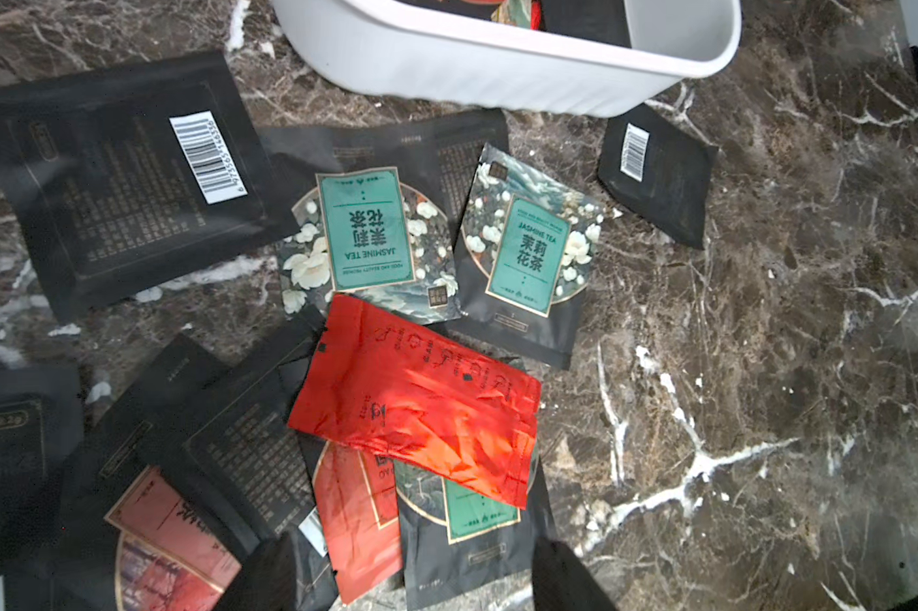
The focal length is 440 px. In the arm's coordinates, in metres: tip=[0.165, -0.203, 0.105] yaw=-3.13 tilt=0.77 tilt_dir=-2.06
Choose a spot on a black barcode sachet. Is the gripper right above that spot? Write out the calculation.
Black barcode sachet: pixel (115, 183)
Going straight down, the gripper lands at: (336, 491)
Gap right in the image ≈ -0.084 m
Gap up in the image ≈ 0.106 m
Image right, in the arm's axes = (cos(yaw), sin(yaw)) = (cos(-3.13), sin(-3.13)) = (-1.000, -0.012)
Image up, in the arm's axes = (-sin(yaw), cos(yaw)) = (0.012, -1.000)
Move = gap right × image right + gap up × image up = -0.084 × (-1.000, -0.012) + 0.106 × (0.012, -1.000) = (0.085, -0.105) m
New position = tip + move = (0.165, -0.203) + (0.085, -0.105) = (0.250, -0.308) m
Length of the move = √(0.085² + (-0.105)²) = 0.135 m
Lined up (within 0.02 m)? 0.135 ≥ 0.02, so no
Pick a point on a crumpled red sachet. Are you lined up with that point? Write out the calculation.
Crumpled red sachet: pixel (413, 405)
Going straight down, the gripper lands at: (336, 491)
Gap right in the image ≈ 0.026 m
Gap up in the image ≈ 0.030 m
Image right, in the arm's axes = (cos(yaw), sin(yaw)) = (cos(-3.13), sin(-3.13)) = (-1.000, -0.012)
Image up, in the arm's axes = (-sin(yaw), cos(yaw)) = (0.012, -1.000)
Move = gap right × image right + gap up × image up = 0.026 × (-1.000, -0.012) + 0.030 × (0.012, -1.000) = (-0.026, -0.030) m
New position = tip + move = (0.165, -0.203) + (-0.026, -0.030) = (0.139, -0.233) m
Length of the move = √((-0.026)² + (-0.030)²) = 0.040 m
Lined up (within 0.02 m)? 0.040 ≥ 0.02, so no
